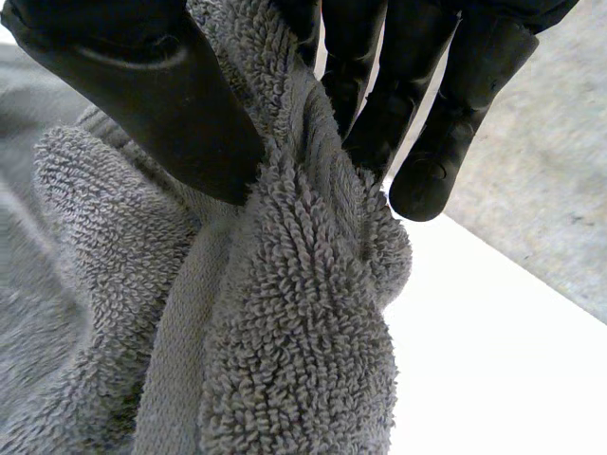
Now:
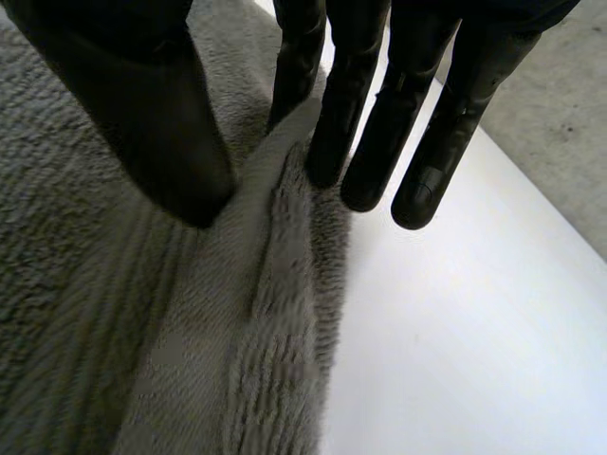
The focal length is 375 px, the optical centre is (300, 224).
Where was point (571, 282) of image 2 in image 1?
[481, 280]
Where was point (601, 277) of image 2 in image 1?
[507, 271]
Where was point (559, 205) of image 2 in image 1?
[460, 221]
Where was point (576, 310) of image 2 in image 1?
[489, 301]
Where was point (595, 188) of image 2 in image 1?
[481, 202]
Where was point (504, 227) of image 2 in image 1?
[414, 246]
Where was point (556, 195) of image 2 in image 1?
[456, 214]
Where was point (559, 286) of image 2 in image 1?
[471, 285]
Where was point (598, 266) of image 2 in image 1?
[504, 264]
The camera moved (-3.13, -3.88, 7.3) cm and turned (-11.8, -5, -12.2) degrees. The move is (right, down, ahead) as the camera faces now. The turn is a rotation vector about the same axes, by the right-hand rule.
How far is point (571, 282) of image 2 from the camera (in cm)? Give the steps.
Same point in image 1: (481, 280)
Lens distortion: small
Corrected for the turn = (481, 280) rotated by (11.8, 5, 12.2) degrees = (510, 245)
Shift in x = 510 - 571 = -61 px
Pixels from centre = 510 - 300 = 210 px
Depth = (focal length · move right - pixels from centre · move ahead) / shift = (375 · (-3.13) - 210 · 7.3) / (-61) = (-1173.75 - 1533) / (-61) = -2706.75 / (-61) = 44.4 cm
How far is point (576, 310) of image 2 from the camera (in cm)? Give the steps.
Same point in image 1: (489, 301)
Lens distortion: small
Corrected for the turn = (489, 301) rotated by (11.8, 5, 12.2) degrees = (512, 267)
Shift in x = 512 - 576 = -64 px
Pixels from centre = 512 - 300 = 212 px
Depth = (focal length · move right - pixels from centre · move ahead) / shift = (375 · (-3.13) - 212 · 7.3) / (-64) = (-1173.75 - 1547.6) / (-64) = -2721.35 / (-64) = 42.5 cm
